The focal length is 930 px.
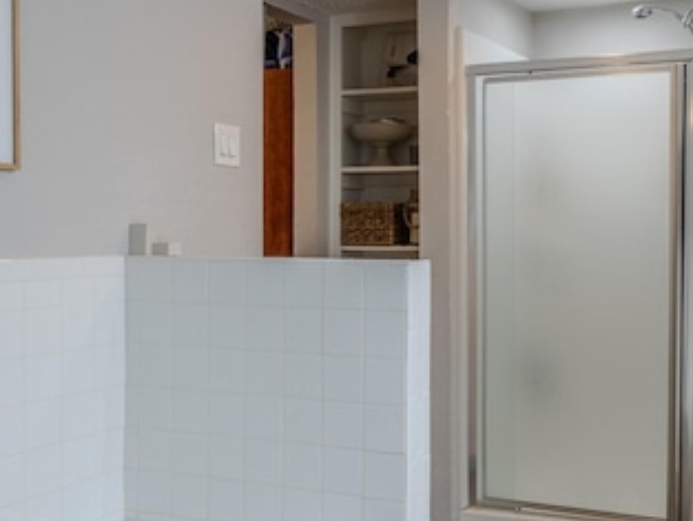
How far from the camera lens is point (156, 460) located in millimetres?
2496

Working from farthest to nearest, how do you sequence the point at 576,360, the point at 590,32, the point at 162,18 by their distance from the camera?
the point at 590,32 > the point at 576,360 > the point at 162,18

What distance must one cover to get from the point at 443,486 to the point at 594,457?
23.3 inches

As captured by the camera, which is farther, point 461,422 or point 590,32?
point 590,32

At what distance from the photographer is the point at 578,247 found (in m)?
3.37

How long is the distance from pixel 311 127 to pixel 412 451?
2411 mm

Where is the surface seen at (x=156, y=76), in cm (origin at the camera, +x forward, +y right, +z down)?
(263, -52, -51)

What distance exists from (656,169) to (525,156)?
50 cm

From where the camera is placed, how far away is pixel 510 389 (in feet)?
11.6

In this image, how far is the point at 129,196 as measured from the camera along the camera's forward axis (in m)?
2.54

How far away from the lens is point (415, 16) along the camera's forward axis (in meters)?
4.24

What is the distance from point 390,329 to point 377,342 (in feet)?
0.16

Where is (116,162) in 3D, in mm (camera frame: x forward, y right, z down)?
(2491, -591, -253)

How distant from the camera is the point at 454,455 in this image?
3.57m

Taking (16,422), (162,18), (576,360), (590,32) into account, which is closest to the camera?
(16,422)

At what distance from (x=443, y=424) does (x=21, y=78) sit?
2047mm

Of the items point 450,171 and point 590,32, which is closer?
point 450,171

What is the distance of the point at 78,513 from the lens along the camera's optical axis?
7.82ft

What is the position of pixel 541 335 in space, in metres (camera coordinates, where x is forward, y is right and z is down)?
(3.45, 0.73, 0.28)

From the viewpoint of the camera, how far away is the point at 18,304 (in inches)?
86.9

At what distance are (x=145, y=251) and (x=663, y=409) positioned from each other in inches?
73.7

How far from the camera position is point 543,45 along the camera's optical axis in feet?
14.3

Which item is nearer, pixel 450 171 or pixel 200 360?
pixel 200 360
